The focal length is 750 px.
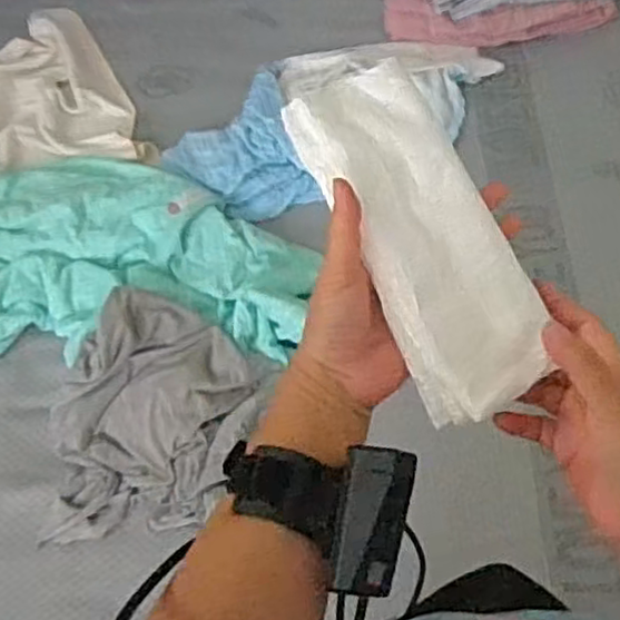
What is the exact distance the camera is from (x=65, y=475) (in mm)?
1106

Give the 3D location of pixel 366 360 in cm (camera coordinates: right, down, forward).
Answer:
(3.4, 2.8, 43.3)

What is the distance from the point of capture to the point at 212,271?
1214mm

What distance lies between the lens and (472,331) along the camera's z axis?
16.63 inches

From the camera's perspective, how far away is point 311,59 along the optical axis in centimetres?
145.4

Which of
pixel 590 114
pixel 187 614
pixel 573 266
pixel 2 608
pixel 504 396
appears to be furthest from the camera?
pixel 590 114

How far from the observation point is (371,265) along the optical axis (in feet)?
1.400

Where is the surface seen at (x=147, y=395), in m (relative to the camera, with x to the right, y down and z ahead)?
(-0.220, 0.116, 1.107)

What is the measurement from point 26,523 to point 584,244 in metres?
0.931

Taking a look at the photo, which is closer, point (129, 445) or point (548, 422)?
point (548, 422)

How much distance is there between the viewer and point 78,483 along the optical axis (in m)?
1.103

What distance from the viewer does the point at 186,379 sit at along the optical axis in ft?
3.604

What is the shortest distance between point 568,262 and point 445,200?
83.3 cm

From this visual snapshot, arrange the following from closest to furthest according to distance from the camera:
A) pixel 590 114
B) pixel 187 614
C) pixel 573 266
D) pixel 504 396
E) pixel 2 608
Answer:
pixel 187 614
pixel 504 396
pixel 2 608
pixel 573 266
pixel 590 114

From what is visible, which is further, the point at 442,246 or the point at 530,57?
the point at 530,57

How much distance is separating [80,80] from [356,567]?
52.84 inches

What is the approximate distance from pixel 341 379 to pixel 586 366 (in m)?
0.136

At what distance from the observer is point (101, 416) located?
1.120 meters

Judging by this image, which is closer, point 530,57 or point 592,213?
point 592,213

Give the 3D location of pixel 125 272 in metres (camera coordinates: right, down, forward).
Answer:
(-0.284, -0.063, 1.230)

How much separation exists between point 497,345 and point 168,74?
125.6 centimetres

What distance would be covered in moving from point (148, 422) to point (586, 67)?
1057 mm

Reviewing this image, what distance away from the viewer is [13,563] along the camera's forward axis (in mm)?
1081
